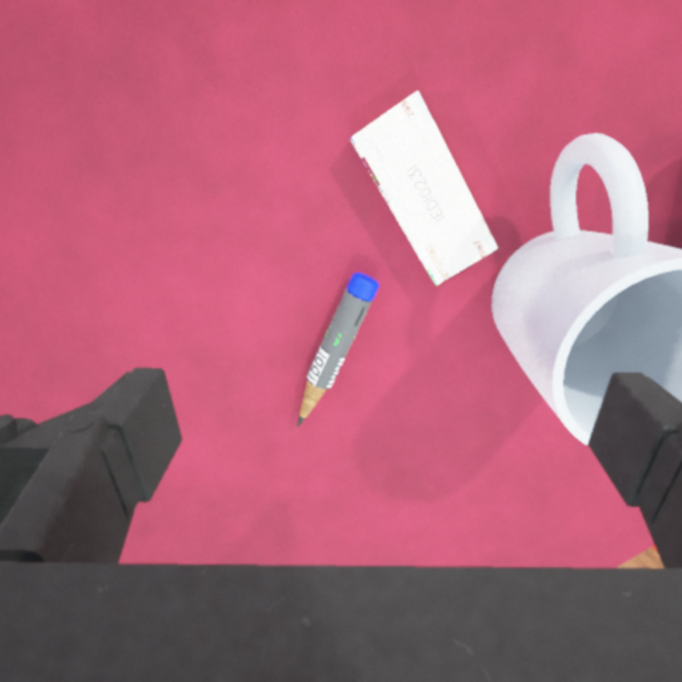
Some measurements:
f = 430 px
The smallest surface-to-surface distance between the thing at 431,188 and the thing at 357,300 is 2.4 cm.
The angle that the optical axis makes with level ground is 67 degrees.
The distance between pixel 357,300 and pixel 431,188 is 6.2 cm.
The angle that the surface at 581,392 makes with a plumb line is 2 degrees.
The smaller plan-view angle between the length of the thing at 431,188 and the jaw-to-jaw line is 57 degrees.
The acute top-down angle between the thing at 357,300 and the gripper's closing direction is 66 degrees.
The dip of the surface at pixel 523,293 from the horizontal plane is 87 degrees.
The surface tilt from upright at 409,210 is 90 degrees.
